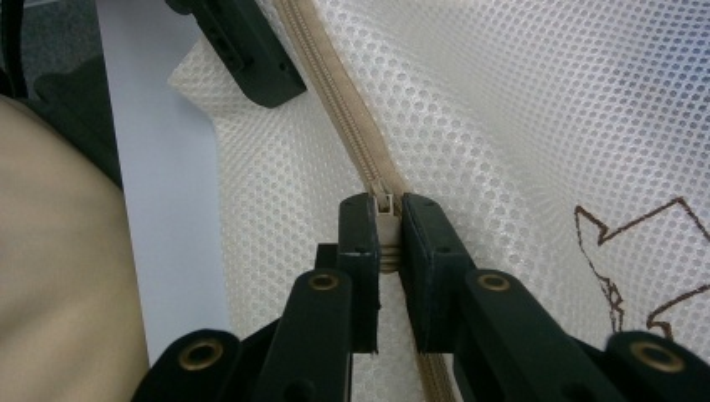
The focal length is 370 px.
> Camera distance of the brown stitched line motif? Reply in plain English.
From the lens, the brown stitched line motif is about 142 millimeters away.
> distance camera the spot at (x=662, y=180)
Reply in plain English.
From the viewpoint of this photo, the spot at (x=662, y=180) is 148 millimeters away.
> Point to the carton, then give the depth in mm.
I can't spot any carton.
